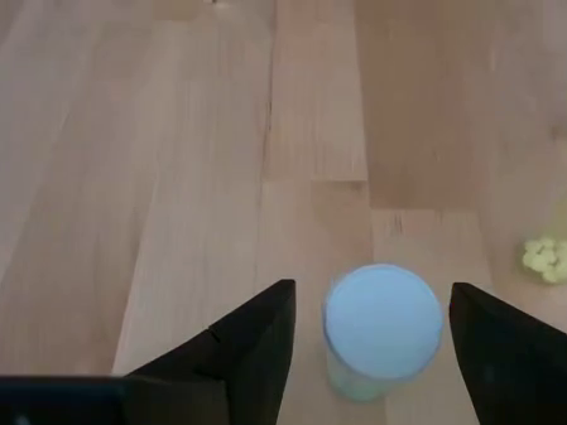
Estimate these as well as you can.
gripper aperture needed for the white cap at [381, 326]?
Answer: 2.6 centimetres, roughly.
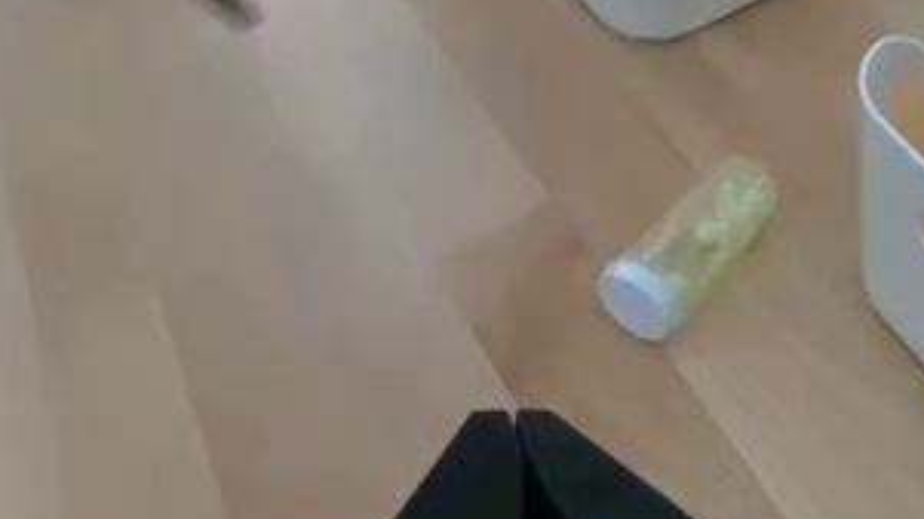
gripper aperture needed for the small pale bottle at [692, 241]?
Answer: 2.6 centimetres, roughly.
